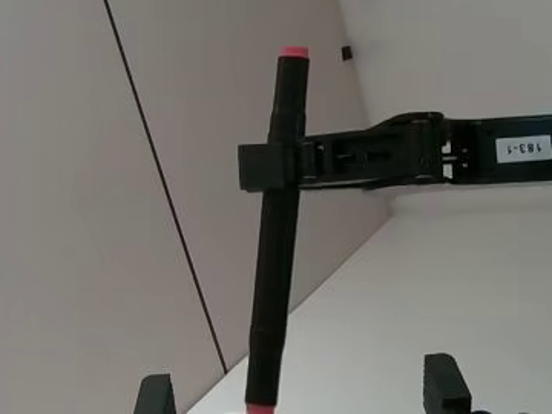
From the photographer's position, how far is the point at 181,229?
55.4cm

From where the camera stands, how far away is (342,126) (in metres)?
0.780

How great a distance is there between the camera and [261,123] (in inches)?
25.59

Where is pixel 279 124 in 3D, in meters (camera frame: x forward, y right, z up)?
(0.224, 0.001, 0.031)

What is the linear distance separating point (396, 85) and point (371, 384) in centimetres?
41.3

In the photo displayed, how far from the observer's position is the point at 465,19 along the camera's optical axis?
0.708 metres

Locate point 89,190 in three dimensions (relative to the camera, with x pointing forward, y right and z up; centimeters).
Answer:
(47.6, -14.7, 1.3)

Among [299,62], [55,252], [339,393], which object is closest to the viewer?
[299,62]

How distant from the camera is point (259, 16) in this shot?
652 millimetres

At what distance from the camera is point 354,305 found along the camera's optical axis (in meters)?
0.669

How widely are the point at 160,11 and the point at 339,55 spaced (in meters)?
0.307

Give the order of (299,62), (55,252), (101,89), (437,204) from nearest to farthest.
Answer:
(299,62) → (55,252) → (101,89) → (437,204)

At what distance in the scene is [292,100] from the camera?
0.735 ft

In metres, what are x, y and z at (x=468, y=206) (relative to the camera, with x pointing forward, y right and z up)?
(0.845, 0.269, 0.001)

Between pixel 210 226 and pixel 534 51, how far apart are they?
1.380 feet

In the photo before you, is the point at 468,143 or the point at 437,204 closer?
the point at 468,143

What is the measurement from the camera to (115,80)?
1.637ft

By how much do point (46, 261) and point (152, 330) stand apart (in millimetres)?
120

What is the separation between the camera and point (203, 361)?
57.0 centimetres

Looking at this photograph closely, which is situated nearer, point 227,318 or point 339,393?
point 339,393

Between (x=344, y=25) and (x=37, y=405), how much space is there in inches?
22.97

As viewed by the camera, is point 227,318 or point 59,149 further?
point 227,318

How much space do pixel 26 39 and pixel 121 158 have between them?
0.119 m
